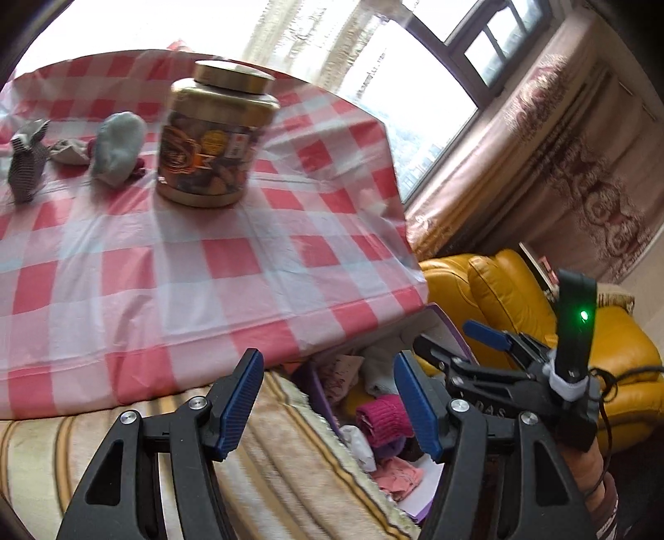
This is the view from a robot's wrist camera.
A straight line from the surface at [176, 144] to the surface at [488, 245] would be 71.7 inches long.
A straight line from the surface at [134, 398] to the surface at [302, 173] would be 17.5 inches long.
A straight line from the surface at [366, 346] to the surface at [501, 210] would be 61.2 inches long.
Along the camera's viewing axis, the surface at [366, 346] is 16.8 inches out.
